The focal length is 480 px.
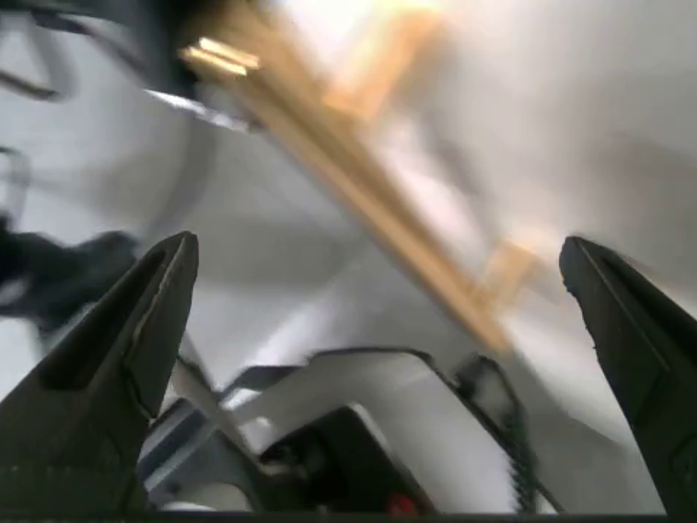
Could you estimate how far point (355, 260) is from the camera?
919mm

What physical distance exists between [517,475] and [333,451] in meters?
0.256

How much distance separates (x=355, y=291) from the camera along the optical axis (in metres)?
0.904

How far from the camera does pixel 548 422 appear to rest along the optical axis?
648mm

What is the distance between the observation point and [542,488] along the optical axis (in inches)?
24.43

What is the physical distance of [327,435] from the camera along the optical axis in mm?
706

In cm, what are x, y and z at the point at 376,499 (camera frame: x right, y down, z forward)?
(3.9, 32.5, 65.1)

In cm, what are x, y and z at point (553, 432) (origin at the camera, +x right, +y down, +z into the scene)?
(27.7, 23.0, 63.9)

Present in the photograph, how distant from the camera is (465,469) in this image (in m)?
0.677

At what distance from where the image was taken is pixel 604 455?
23.60 inches

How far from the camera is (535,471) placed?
0.631m

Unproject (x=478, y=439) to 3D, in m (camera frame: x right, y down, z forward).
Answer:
(0.187, 0.256, 0.685)

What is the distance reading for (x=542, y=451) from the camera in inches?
25.01
